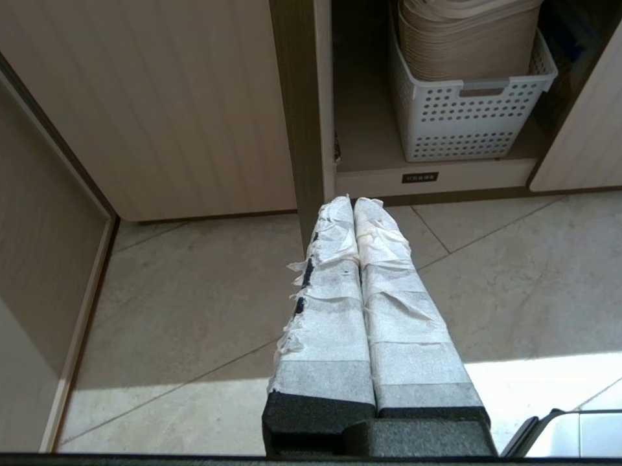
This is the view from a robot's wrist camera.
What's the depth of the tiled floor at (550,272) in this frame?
About 31.8 inches.
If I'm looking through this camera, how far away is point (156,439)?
About 26.4 inches.
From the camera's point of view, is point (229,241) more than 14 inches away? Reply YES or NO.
YES.
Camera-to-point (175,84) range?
About 24.1 inches.
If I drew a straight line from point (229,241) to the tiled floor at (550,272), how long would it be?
About 25.4 inches.
